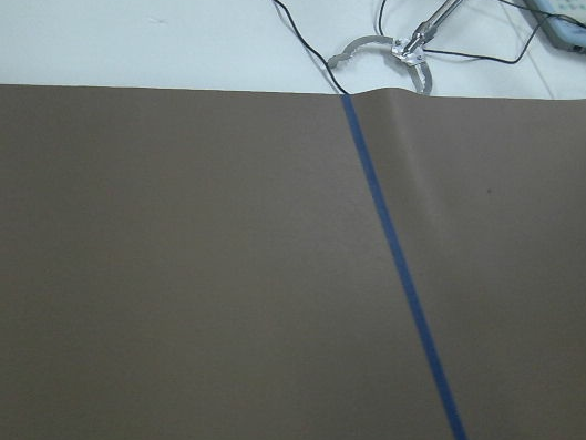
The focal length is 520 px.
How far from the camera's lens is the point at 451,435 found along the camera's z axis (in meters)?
0.367

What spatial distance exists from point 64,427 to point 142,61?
1.366 ft

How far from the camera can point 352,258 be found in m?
0.416

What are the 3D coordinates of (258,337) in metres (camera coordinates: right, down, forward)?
(-0.024, 0.083, 0.366)

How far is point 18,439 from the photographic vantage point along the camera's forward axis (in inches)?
11.82

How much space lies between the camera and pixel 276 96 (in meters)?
0.477

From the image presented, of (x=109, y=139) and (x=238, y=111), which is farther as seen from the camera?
(x=238, y=111)

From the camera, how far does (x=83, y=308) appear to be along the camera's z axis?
0.344 metres

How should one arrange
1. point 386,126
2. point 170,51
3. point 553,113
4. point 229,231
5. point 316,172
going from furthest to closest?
point 170,51 > point 553,113 > point 386,126 > point 316,172 > point 229,231

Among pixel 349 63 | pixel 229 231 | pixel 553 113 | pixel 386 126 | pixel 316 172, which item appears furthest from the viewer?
pixel 349 63

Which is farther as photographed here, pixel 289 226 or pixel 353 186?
pixel 353 186

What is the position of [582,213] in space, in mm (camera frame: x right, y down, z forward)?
(288, -7, 509)

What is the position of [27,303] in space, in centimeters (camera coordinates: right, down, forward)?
(-17.2, 5.4, 33.7)

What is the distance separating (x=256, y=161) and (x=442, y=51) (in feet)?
1.450

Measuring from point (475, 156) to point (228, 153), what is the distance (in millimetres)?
247

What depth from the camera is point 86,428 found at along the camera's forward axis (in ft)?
1.023

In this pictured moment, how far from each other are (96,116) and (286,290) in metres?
0.206

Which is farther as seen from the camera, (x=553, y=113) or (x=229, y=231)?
(x=553, y=113)

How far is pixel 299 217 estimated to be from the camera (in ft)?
1.383

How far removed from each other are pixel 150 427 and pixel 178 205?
0.523 feet

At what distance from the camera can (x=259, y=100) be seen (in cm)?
46.9

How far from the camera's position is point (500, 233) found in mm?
469

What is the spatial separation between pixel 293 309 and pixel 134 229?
0.427ft
